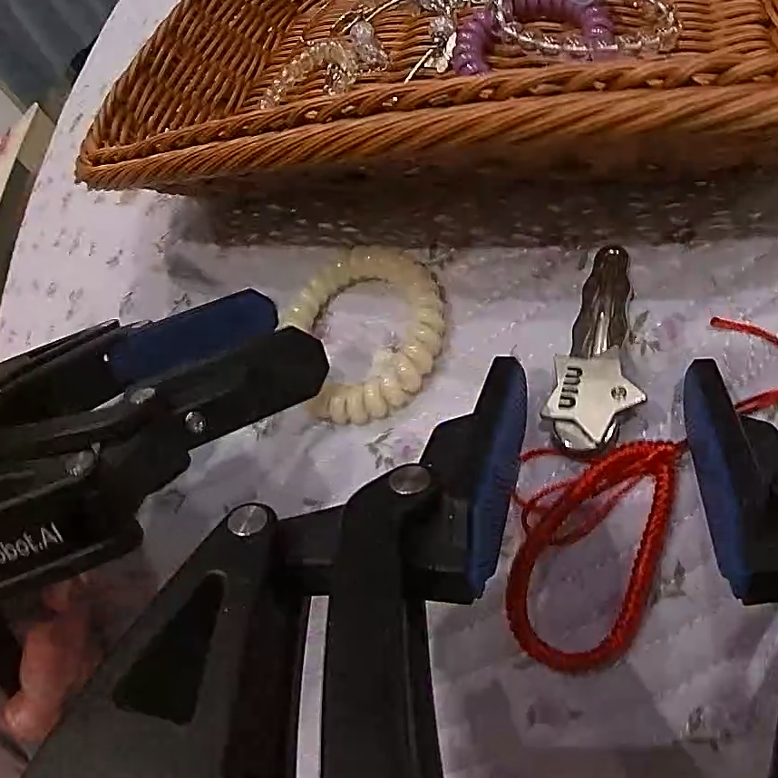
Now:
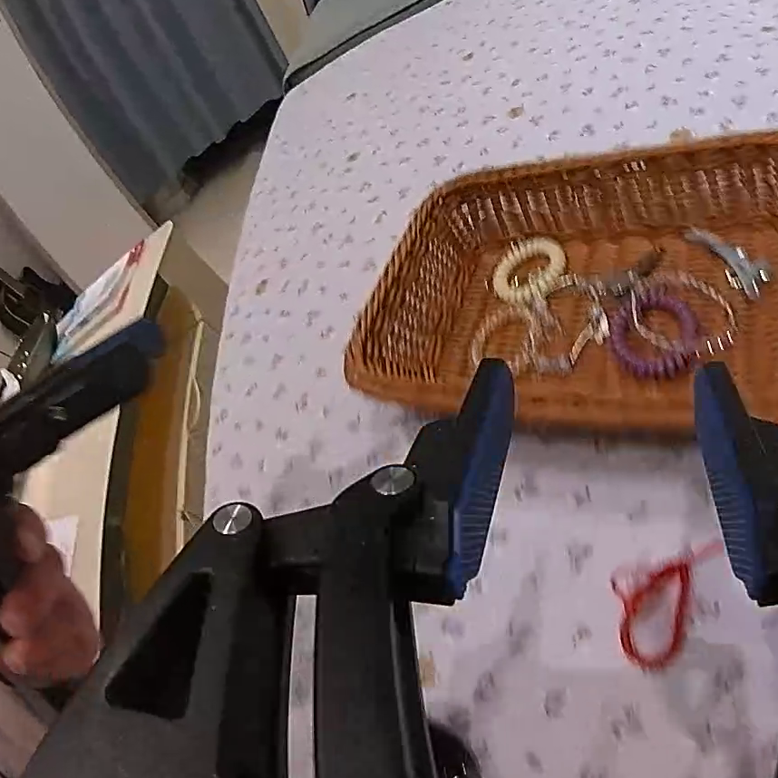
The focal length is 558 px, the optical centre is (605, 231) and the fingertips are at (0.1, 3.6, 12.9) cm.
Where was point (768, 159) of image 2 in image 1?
out of view
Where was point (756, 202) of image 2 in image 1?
out of view
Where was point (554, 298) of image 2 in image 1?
[384, 24]
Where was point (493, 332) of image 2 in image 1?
[294, 84]
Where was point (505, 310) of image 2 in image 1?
[313, 50]
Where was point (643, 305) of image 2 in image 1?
[518, 9]
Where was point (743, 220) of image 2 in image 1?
out of view
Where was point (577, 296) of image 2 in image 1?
[417, 14]
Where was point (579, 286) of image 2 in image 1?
[422, 0]
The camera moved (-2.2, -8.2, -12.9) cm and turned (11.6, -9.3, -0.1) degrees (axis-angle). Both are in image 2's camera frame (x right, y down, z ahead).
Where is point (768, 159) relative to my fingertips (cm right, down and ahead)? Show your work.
Match in image 1: out of view, so can't triangulate
Estimated depth ≈ 33.9 cm
Right of the camera ≈ 10.3 cm
Down from the camera ≈ -4.6 cm
From the fingertips = (right, down, depth) - fingertips = (10.3, -4.6, 33.9) - (0.1, 3.6, 12.9) = (10.2, -8.2, 21.0) cm
Would the fingertips close on that exact spot? no
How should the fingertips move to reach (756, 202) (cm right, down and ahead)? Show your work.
Match in image 1: out of view, so can't triangulate
Estimated depth ≈ 35.3 cm
Right of the camera ≈ 9.8 cm
Down from the camera ≈ -1.9 cm
From the fingertips = (right, down, depth) - fingertips = (9.8, -1.9, 35.3) - (0.1, 3.6, 12.9) = (9.7, -5.5, 22.4) cm
Would the fingertips close on that exact spot? no
